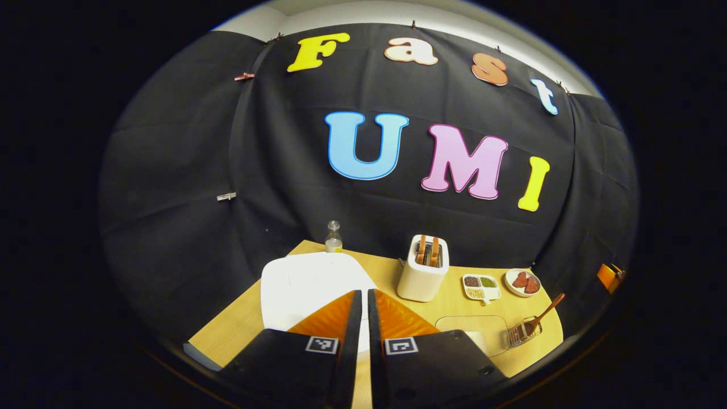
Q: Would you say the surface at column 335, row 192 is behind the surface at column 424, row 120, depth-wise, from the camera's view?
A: yes
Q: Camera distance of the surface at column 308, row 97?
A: Somewhere near 62.2 centimetres.
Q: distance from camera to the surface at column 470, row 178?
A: Approximately 62.7 centimetres.
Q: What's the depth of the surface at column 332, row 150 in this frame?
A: Depth: 69.4 centimetres.
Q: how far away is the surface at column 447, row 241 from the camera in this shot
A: Its depth is about 71.5 centimetres.
